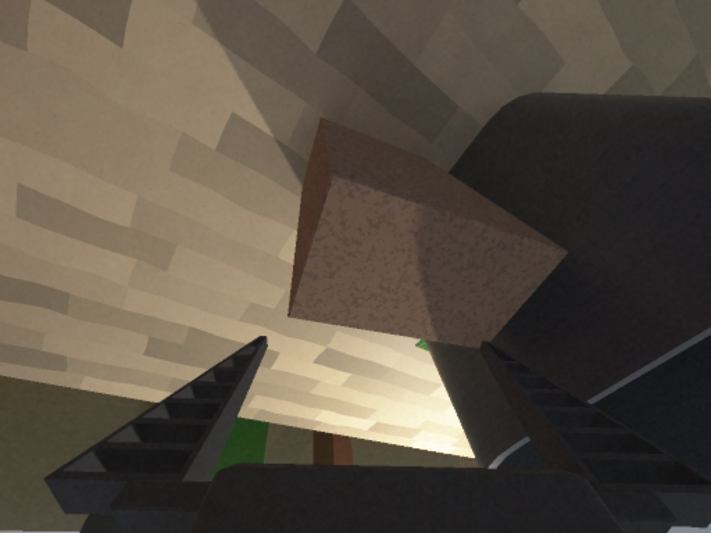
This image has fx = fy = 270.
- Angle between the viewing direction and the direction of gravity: 35°
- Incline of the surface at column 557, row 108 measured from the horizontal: 90°
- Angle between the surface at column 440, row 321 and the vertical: 90°
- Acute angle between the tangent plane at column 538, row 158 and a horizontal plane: 90°
